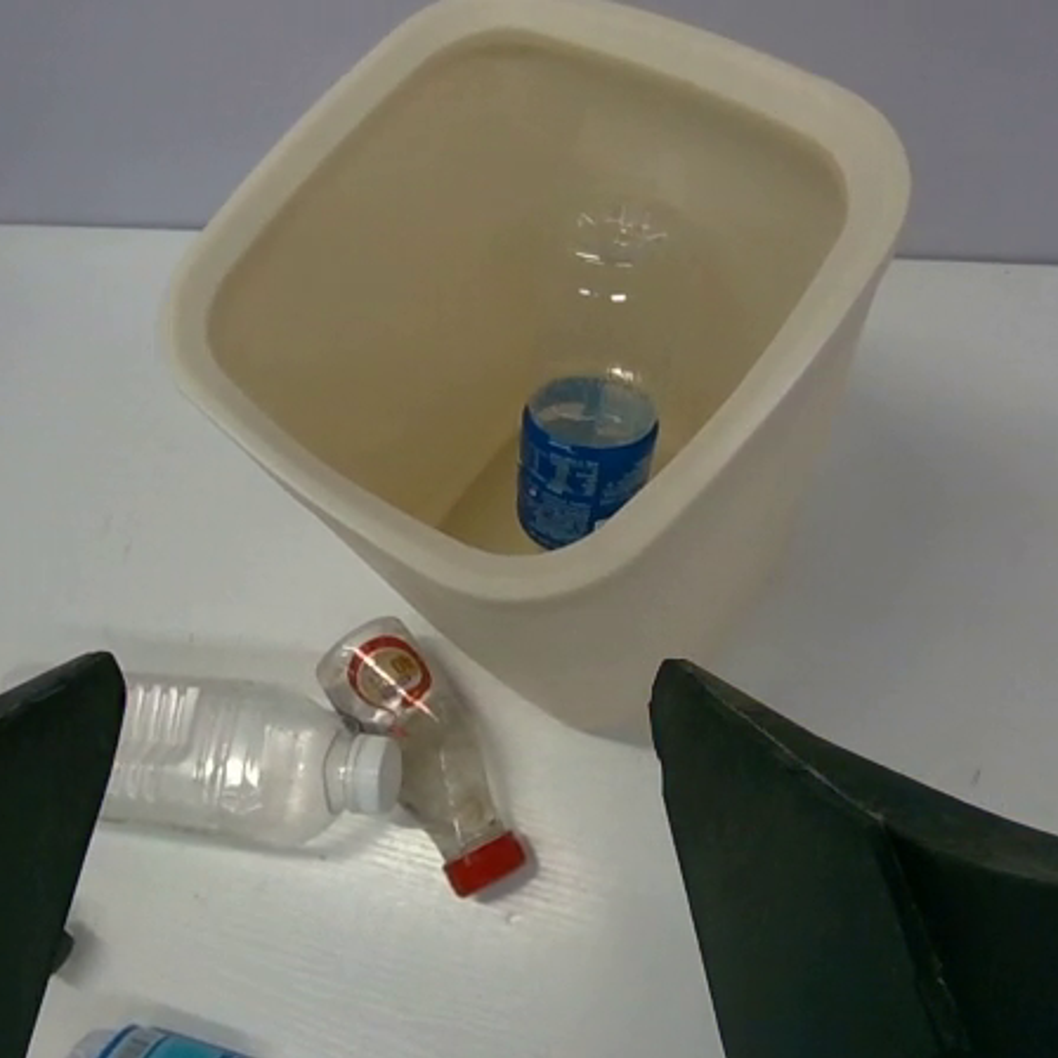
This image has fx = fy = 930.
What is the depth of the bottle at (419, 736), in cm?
46.7
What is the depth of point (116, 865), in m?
0.538
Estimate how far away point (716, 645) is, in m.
0.464
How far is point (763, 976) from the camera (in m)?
0.101
